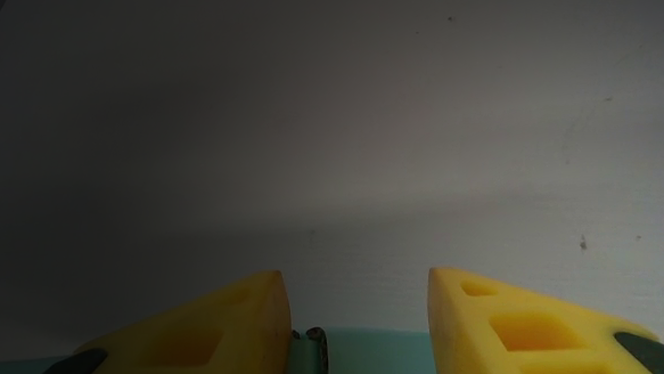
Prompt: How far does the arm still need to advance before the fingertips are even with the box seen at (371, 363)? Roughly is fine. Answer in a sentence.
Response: For the fingertips to be even with the box seen at (371, 363), the arm must advance 5 centimeters.

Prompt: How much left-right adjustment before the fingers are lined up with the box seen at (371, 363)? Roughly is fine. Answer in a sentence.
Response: The left/right displacement of the box seen at (371, 363) relative to the tool tip is 1 centimeter to the right.

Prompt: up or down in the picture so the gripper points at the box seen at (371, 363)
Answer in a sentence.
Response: In my own camera frame, to point at the box seen at (371, 363) I have to go down.

